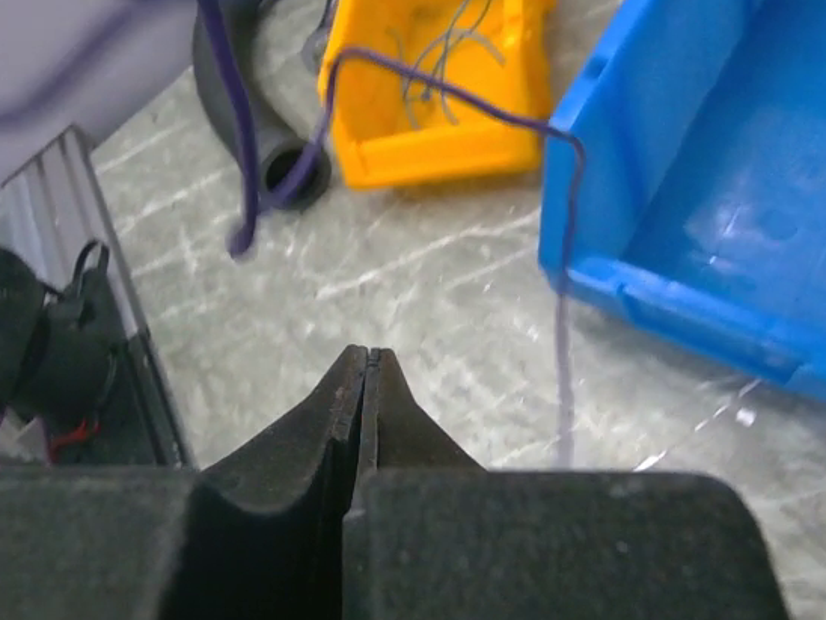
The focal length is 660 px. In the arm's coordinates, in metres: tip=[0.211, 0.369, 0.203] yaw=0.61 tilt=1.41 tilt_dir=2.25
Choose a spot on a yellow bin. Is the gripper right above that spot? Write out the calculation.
Yellow bin: pixel (415, 138)
Going straight down, the gripper lands at: (558, 513)
Offset right in the image ≈ -0.045 m
Offset up in the image ≈ 0.202 m
Image right, in the arm's axes = (cos(yaw), sin(yaw)) = (cos(0.61), sin(0.61)) = (0.820, 0.573)
Image up, in the arm's axes = (-sin(yaw), cos(yaw)) = (-0.573, 0.820)
Move = offset right × image right + offset up × image up = -0.045 × (0.820, 0.573) + 0.202 × (-0.573, 0.820) = (-0.153, 0.140) m
Target = tip + move = (0.211, 0.369) + (-0.153, 0.140) = (0.058, 0.509) m
Length of the move = √((-0.153)² + 0.140²) = 0.207 m
Lined up (within 0.02 m)? 0.207 ≥ 0.02, so no
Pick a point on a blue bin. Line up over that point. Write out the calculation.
Blue bin: pixel (792, 101)
Going straight down, the gripper lands at: (558, 513)
Offset right in the image ≈ 0.148 m
Offset up in the image ≈ 0.191 m
Image right, in the arm's axes = (cos(yaw), sin(yaw)) = (cos(0.61), sin(0.61)) = (0.820, 0.573)
Image up, in the arm's axes = (-sin(yaw), cos(yaw)) = (-0.573, 0.820)
Move = offset right × image right + offset up × image up = 0.148 × (0.820, 0.573) + 0.191 × (-0.573, 0.820) = (0.012, 0.241) m
Target = tip + move = (0.211, 0.369) + (0.012, 0.241) = (0.223, 0.610) m
Length of the move = √(0.012² + 0.241²) = 0.241 m
Lined up to begin with (within 0.02 m)? 0.241 ≥ 0.02, so no
